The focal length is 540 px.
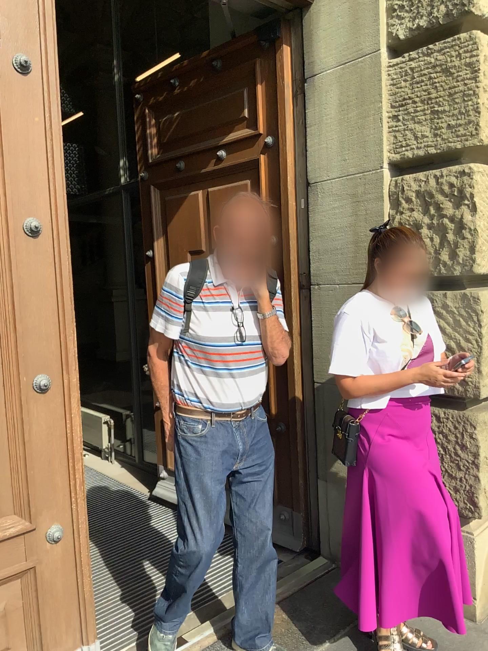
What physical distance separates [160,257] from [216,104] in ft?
3.30

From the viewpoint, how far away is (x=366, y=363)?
197cm

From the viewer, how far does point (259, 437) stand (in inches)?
84.7

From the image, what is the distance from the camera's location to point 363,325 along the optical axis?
196 cm

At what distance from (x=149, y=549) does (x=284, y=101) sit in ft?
8.38

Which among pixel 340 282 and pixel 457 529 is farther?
pixel 340 282

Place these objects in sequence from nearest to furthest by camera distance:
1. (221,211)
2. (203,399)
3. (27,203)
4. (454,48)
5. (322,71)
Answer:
(27,203) → (203,399) → (454,48) → (322,71) → (221,211)

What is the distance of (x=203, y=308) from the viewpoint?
1928 millimetres

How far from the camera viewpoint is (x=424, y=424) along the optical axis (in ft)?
6.63

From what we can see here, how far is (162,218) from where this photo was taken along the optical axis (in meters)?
3.53

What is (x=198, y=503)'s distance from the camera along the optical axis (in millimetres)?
1934

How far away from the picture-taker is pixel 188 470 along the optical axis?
1.96 metres

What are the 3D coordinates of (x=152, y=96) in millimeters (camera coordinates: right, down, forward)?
(-578, -1415, 3463)

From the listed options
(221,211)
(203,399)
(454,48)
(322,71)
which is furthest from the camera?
(221,211)

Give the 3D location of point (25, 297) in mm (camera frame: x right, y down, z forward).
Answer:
(-710, -68, 1771)

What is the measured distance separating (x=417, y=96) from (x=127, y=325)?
9.77 feet

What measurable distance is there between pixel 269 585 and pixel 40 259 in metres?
1.50

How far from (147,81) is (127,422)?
2623 mm

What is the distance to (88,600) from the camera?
1.96 metres

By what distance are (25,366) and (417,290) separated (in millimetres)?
1574

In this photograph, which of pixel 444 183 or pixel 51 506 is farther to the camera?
pixel 444 183

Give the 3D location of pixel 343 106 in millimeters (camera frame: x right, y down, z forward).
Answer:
(468, -989, 2537)

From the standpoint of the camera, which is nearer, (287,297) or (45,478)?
(45,478)
